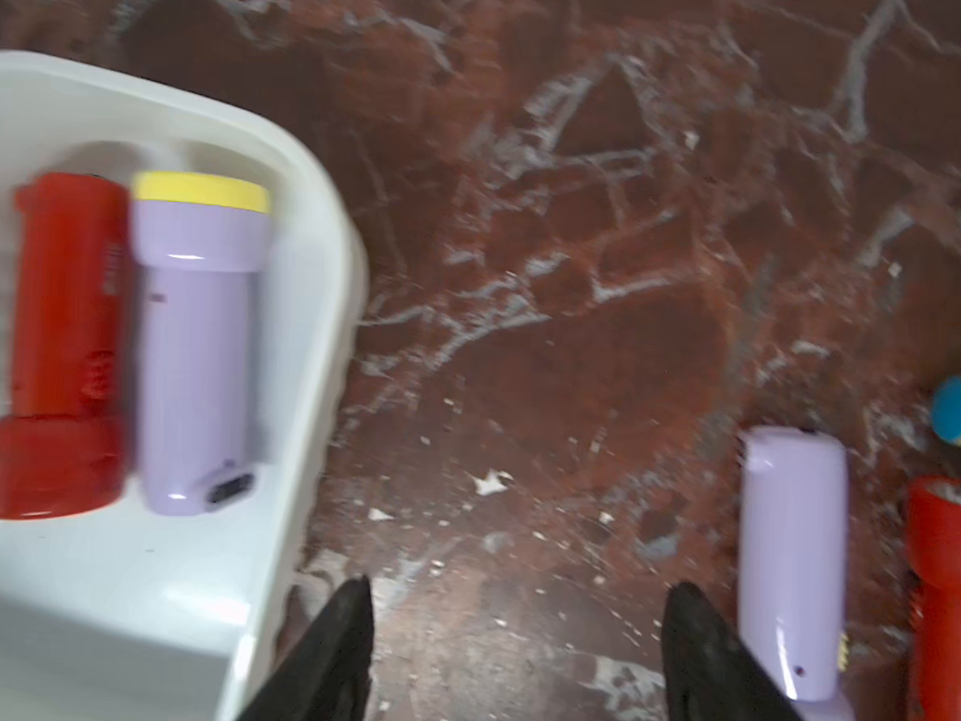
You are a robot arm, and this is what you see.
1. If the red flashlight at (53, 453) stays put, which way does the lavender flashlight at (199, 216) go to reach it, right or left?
left
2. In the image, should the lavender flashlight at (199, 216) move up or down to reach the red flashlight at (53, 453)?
down
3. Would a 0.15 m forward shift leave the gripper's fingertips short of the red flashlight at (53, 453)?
nope
